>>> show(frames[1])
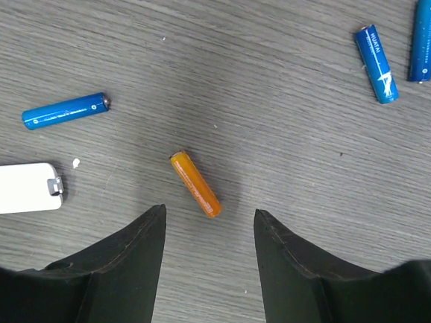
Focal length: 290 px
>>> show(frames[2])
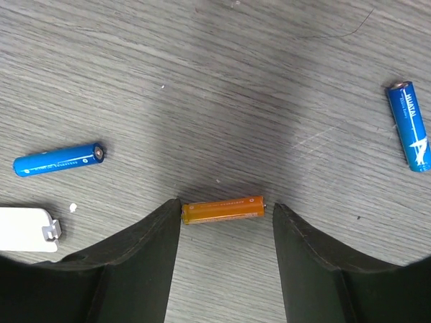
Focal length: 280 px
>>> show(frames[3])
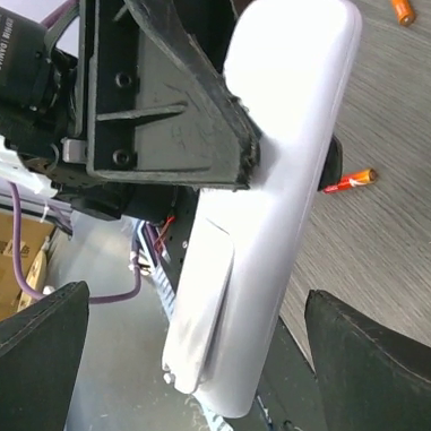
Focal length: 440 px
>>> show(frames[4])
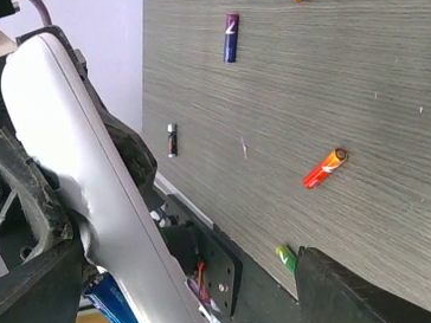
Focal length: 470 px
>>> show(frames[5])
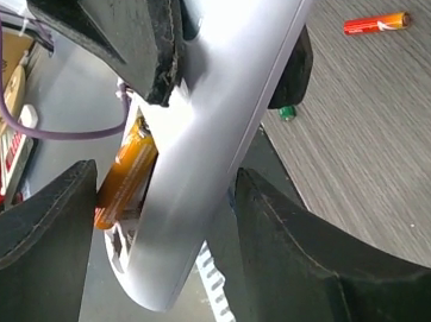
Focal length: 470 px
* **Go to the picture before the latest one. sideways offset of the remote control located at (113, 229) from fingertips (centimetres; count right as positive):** -2
